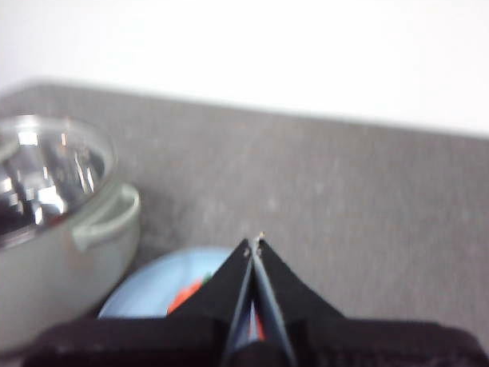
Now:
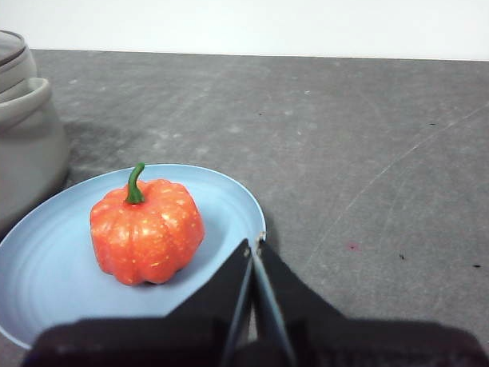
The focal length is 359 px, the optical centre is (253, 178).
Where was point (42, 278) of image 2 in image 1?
hidden
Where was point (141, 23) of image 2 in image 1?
[188, 73]
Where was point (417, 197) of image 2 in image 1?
[428, 300]
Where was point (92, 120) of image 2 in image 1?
[149, 181]
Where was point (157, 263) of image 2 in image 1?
hidden
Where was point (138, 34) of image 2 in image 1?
[184, 82]
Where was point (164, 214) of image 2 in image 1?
hidden
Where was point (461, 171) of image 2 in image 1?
[468, 273]
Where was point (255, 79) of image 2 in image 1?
[290, 142]
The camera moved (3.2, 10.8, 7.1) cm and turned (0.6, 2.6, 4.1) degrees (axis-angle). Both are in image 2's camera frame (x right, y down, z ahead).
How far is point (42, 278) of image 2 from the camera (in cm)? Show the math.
Same point in image 1: hidden, so can't triangulate
Depth ~ 27.1 cm
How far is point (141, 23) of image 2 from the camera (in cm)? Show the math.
Same point in image 1: (188, 73)
Lens distortion: small
Corrected for the turn = (188, 73) rotated by (-0.6, -2.6, -4.1) degrees = (164, 82)
Parallax in y = 82 - 23 = 59 px
Pixels from centre = 82 - 178 = -96 px
Depth = (focal length * move down - pixels from centre * move ahead) / parallax = (359 * 10.8 - (-96) * 7.1) / 59 = (3877.2 - (-681.6)) / 59 = 4558.8 / 59 = 77.3 cm
